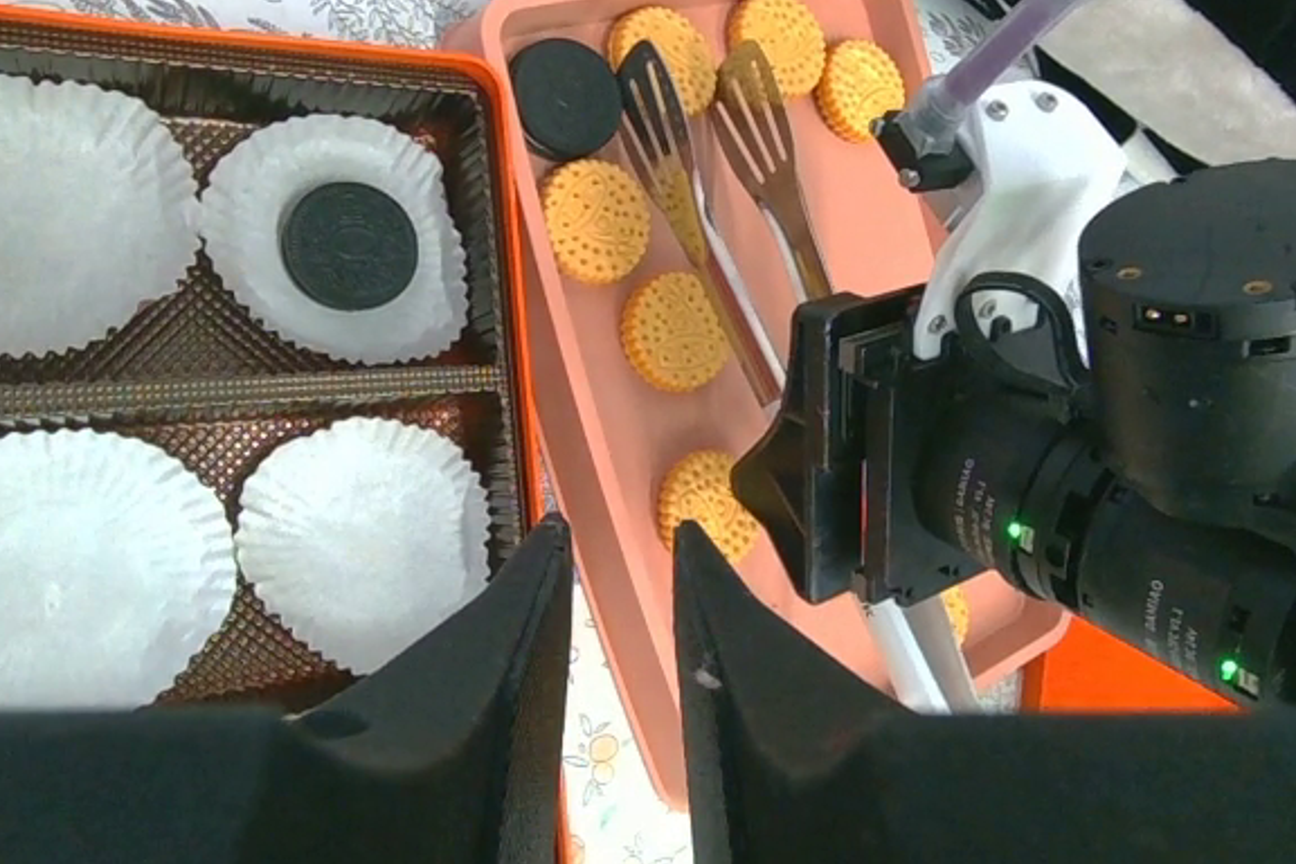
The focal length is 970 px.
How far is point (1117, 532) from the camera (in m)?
0.226
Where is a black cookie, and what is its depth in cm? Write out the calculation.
Location: (345, 232)
Edges: (280, 246), (417, 246)
Size in pixels = 417 - 280 = 137 px
True size: about 4.7 cm
Depth = focal length * true size / size in pixels = 970 * 4.7 / 137 = 33.3 cm
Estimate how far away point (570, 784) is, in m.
0.384
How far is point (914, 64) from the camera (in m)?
0.458
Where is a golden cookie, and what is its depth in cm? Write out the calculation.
Location: (590, 196)
Edges: (586, 161), (610, 283)
Size in pixels = sqrt((610 - 586)^2 + (283 - 161)^2) = 124 px
True size: about 4.7 cm
Depth = focal length * true size / size in pixels = 970 * 4.7 / 124 = 36.8 cm
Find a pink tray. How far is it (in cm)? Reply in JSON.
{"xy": [617, 428], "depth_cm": 38.4}
